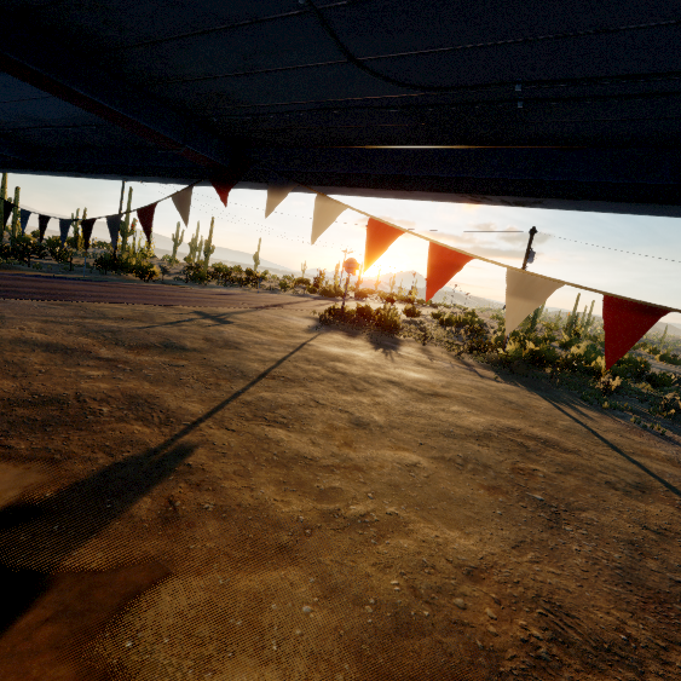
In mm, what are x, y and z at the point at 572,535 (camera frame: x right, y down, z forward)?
(3809, 3197, 6566)

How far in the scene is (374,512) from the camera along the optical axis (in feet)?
19.8

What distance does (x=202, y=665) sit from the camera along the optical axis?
331 centimetres

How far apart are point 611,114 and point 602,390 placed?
916 inches

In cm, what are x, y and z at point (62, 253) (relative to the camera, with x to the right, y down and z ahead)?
(-2468, -774, 3332)

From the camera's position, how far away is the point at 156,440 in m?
6.71

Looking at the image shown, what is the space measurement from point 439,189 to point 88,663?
4474mm

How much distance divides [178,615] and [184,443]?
3492 mm

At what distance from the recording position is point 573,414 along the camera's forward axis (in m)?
15.2

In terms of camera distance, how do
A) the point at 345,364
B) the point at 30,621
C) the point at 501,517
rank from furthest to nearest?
the point at 345,364 > the point at 501,517 > the point at 30,621

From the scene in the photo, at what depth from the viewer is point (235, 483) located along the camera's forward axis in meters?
5.98

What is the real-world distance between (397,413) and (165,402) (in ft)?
19.8

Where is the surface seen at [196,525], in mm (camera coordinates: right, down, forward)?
(-1842, 2354, 4917)

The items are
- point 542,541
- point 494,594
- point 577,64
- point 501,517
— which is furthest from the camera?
point 501,517

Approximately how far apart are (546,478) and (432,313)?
48.4 meters

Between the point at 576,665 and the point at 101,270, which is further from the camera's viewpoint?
the point at 101,270

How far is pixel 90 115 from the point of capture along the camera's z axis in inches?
126

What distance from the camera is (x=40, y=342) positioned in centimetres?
1004

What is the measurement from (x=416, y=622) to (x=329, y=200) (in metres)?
4.32

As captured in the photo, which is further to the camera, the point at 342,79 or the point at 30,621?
the point at 30,621

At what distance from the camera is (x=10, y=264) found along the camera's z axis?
2374 centimetres

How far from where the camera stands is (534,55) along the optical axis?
1.52 meters

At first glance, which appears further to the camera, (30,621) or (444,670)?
(444,670)
